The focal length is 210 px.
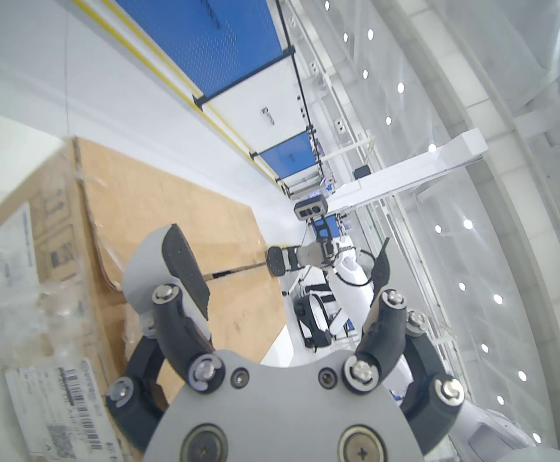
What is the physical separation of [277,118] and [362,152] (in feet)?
23.784

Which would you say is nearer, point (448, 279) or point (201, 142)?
point (201, 142)

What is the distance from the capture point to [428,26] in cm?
593.3

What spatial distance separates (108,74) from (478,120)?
27.367ft

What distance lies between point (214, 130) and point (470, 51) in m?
8.201

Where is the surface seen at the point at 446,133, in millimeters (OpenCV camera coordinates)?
(5409, -3305, 6754)

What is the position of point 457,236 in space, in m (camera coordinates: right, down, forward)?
(6.757, 0.230, 7.963)

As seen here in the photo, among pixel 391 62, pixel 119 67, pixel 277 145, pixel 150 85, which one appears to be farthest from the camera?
pixel 391 62

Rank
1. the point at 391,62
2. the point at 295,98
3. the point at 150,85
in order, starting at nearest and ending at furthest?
1. the point at 150,85
2. the point at 295,98
3. the point at 391,62

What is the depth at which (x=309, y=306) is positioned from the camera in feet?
9.251

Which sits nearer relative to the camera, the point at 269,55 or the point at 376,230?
the point at 269,55

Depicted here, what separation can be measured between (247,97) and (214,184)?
122.0cm

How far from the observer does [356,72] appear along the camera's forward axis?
28.844ft

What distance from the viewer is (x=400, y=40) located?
7037mm

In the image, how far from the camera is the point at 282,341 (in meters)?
0.730

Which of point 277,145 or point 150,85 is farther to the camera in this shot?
point 277,145

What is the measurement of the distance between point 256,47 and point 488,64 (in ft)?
25.275

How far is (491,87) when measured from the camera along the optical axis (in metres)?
5.424

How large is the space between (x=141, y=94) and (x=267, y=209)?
2.376 meters

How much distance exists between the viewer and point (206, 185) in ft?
6.121

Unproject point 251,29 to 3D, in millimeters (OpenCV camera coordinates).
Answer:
(-299, -1750, 1723)

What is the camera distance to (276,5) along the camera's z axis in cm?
161.9

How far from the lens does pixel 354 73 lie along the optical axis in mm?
8814
